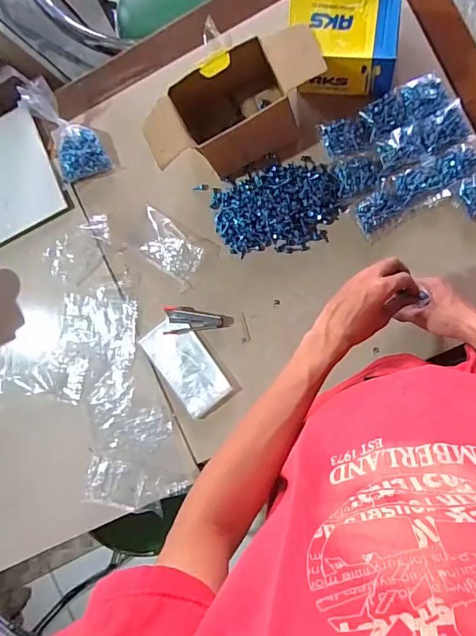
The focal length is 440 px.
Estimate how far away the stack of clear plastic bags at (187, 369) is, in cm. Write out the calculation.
Endpoints: (157, 325), (217, 407)
True size ≈ 16.0 cm
Size in the image = √((217 - 157)² + (407 - 325)²) = 102 px
Distance = focal length · true size / size in the image = 440 · 16.0 / 102 = 69.0 cm
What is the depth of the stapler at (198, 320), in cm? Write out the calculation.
Endpoints: (167, 320), (233, 320)
True size ≈ 10.3 cm
Size in the image = 233 - 167 = 66 px
Distance = focal length · true size / size in the image = 440 · 10.3 / 66 = 68.7 cm
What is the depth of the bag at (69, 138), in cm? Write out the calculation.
Endpoints: (37, 78), (95, 177)
True size ≈ 18.1 cm
Size in the image = √((95 - 37)² + (177 - 78)²) = 115 px
Distance = focal length · true size / size in the image = 440 · 18.1 / 115 = 69.3 cm
